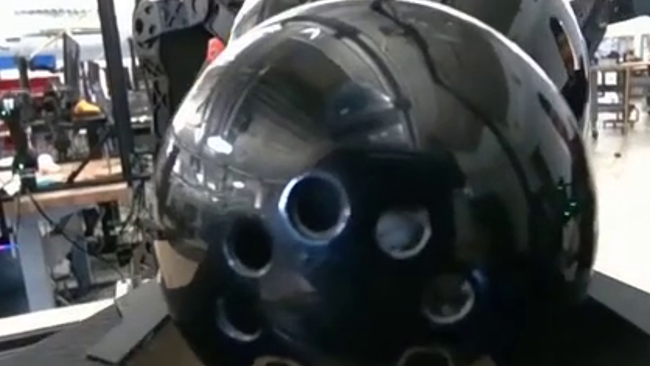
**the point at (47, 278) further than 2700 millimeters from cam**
nope

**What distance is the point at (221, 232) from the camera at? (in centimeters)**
6.9 centimeters

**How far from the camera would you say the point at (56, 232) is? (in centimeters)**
218.1 centimeters

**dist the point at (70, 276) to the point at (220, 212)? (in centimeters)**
297.3 centimeters

